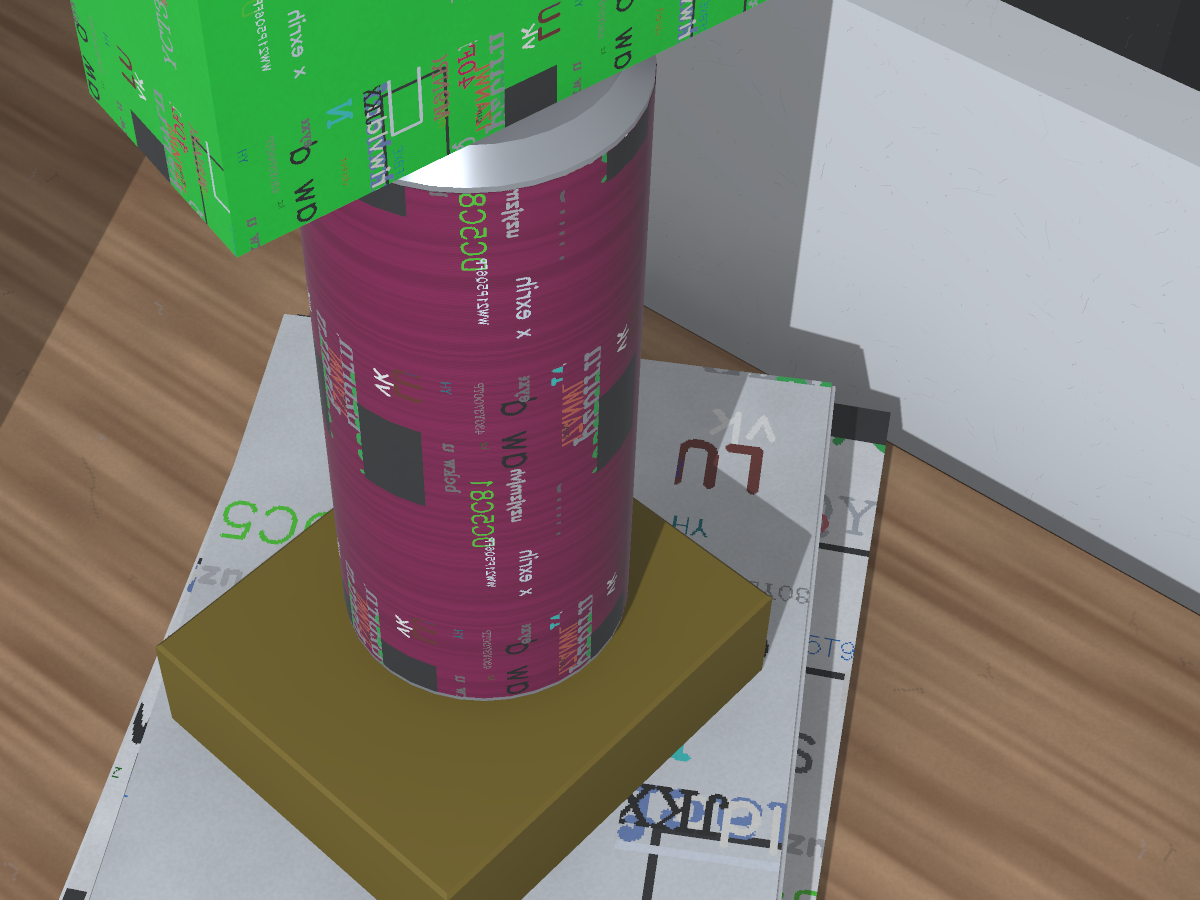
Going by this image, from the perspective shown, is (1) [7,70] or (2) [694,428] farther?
(1) [7,70]

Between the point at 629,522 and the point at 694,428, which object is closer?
the point at 629,522

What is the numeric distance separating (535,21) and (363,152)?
28 millimetres

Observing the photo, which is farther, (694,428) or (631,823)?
(694,428)

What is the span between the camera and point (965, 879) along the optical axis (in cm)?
43.7

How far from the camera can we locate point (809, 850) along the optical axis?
43.0 cm

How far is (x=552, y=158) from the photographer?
11.45 inches

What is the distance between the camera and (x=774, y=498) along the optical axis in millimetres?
455

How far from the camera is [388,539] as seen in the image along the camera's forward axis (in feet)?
1.169

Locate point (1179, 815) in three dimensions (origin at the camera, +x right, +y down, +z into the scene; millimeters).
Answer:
(120, 76, 448)

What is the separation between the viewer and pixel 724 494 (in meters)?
0.456

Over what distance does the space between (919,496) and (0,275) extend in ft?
0.767

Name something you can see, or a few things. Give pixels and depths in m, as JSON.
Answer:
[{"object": "can", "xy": [490, 394], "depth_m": 0.322}]

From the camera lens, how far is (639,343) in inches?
13.53

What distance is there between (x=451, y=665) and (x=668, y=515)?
87 millimetres

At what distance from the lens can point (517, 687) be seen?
1.260 ft

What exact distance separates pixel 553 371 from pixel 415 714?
0.093 meters

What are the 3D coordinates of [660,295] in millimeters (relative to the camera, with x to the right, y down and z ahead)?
(16, -40, 552)
